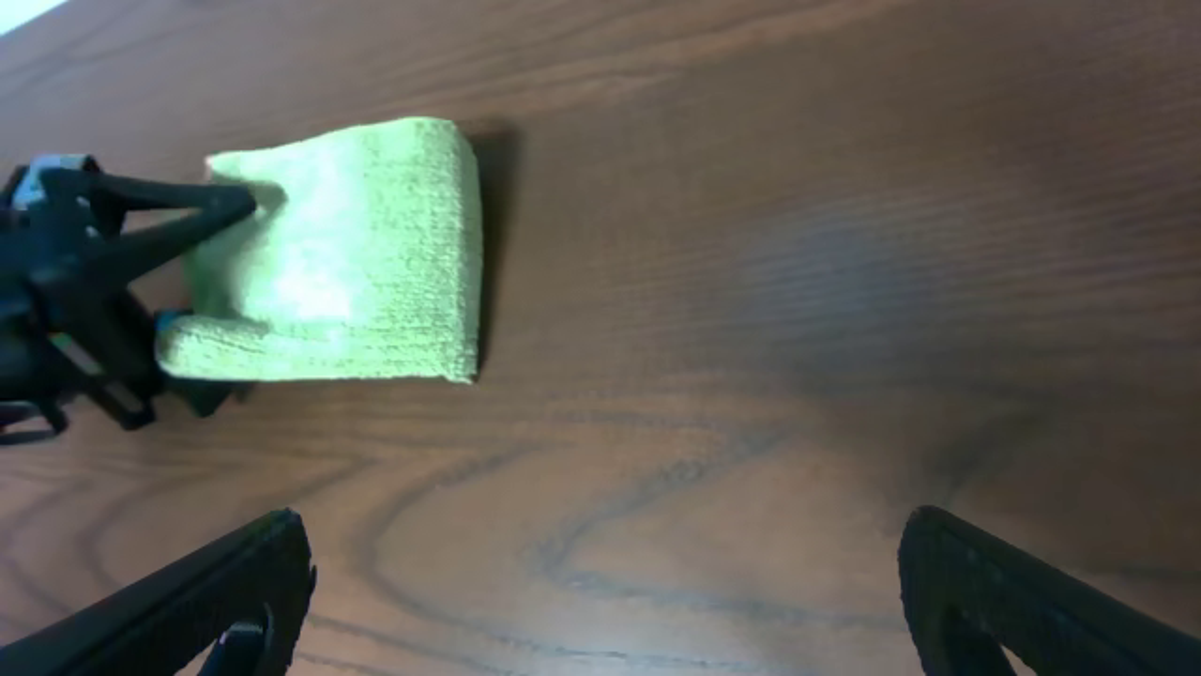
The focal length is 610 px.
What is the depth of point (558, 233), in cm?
29.8
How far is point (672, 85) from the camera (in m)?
0.30
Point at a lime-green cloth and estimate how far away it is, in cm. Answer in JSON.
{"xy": [334, 282], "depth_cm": 28.4}
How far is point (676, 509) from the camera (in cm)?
23.4
